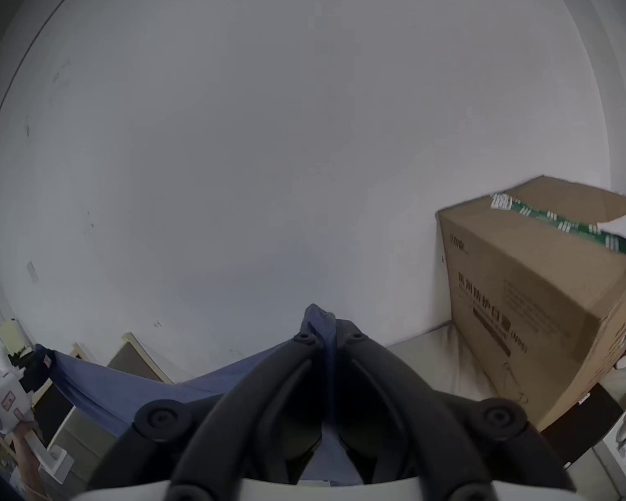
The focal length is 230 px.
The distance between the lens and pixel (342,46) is 51.9 centimeters.
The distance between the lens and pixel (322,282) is 81.0 centimeters.
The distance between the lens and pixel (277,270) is 79.7 centimeters.
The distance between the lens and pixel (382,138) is 62.7 centimeters.
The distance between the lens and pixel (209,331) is 91.4 centimeters.
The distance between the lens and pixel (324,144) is 64.1 centimeters.
